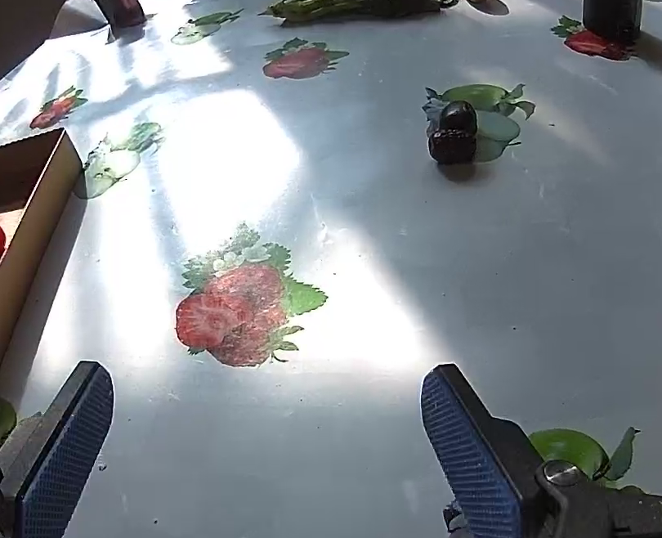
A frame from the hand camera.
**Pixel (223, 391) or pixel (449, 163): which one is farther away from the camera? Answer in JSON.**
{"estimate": "pixel (449, 163)"}

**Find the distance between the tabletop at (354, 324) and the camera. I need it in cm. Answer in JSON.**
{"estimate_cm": 22.2}

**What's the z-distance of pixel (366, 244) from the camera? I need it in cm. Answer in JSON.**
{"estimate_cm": 25.2}

